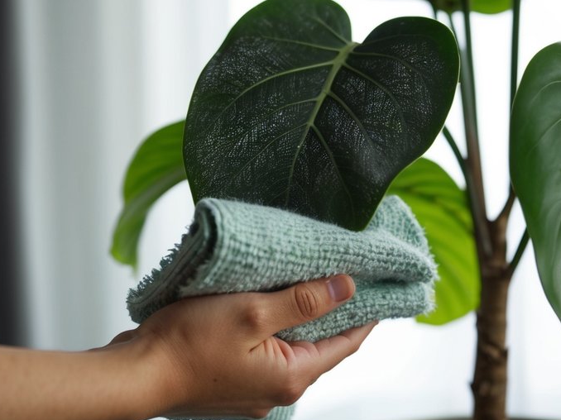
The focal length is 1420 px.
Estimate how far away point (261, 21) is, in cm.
88.2
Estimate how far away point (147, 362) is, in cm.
75.8
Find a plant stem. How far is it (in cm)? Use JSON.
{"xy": [493, 278], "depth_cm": 98.1}
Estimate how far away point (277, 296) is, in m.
0.784
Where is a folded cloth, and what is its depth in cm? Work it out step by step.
Location: (295, 260)
Edges: (130, 293), (433, 266)
Size in pixels = √((433 - 130)² + (293 - 266)²) = 304 px
Actual size ≈ 16.9 cm
Distance = focal length · actual size / size in pixels = 1420 · 16.9 / 304 = 78.9 cm
